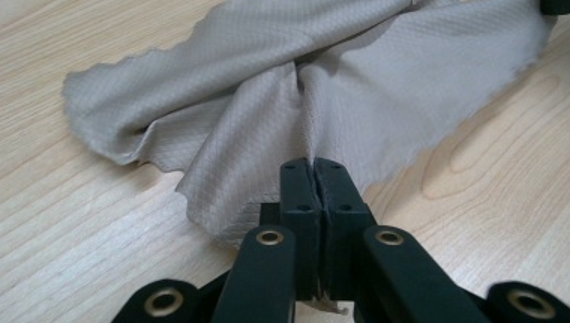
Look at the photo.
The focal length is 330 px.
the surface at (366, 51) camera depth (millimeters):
168
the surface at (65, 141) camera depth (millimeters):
144
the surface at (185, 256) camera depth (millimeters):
127
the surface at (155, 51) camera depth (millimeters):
165
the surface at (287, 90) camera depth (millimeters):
148
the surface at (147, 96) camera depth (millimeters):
135
